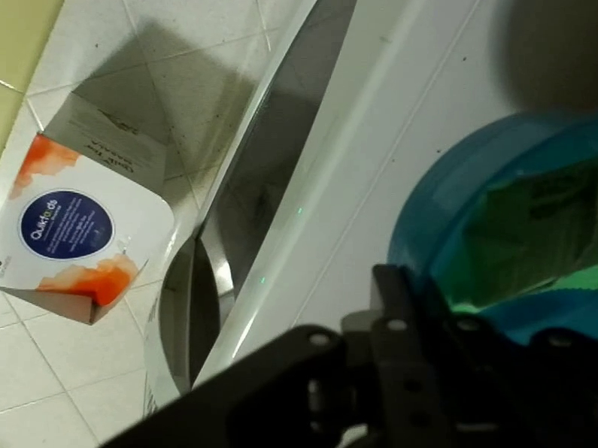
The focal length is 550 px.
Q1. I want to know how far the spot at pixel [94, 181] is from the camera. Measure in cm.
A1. 40.5 cm

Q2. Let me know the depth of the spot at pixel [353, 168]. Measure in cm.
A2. 28.6 cm

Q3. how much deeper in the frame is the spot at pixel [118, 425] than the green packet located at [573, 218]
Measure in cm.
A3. 52.7 cm

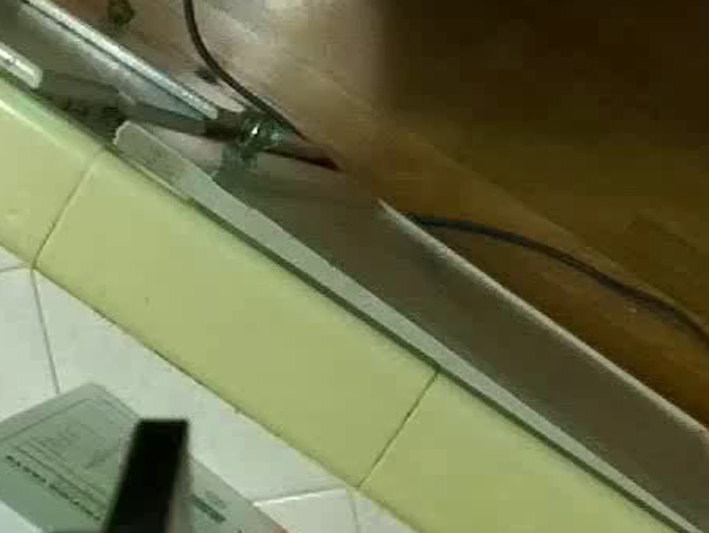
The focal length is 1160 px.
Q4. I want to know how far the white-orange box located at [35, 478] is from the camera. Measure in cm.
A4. 34.5 cm

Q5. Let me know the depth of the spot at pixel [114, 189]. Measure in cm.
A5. 44.6 cm

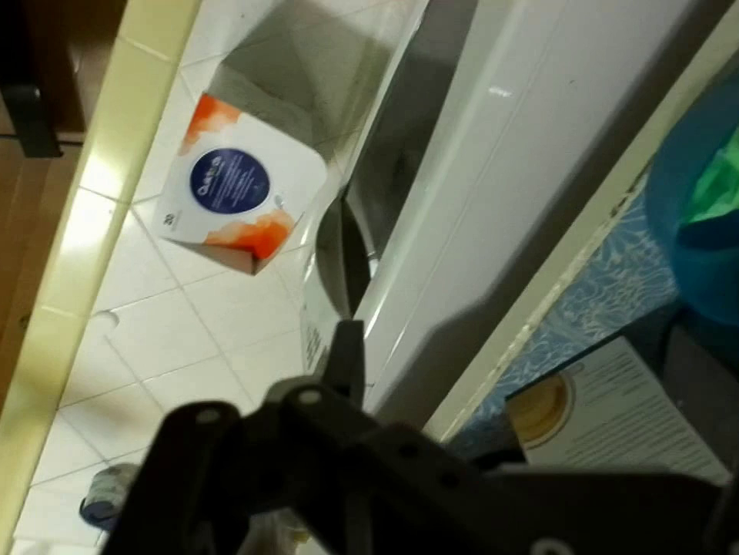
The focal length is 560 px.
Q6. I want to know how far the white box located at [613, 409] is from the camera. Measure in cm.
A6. 27.0 cm

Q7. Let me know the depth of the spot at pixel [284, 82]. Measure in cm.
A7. 55.9 cm

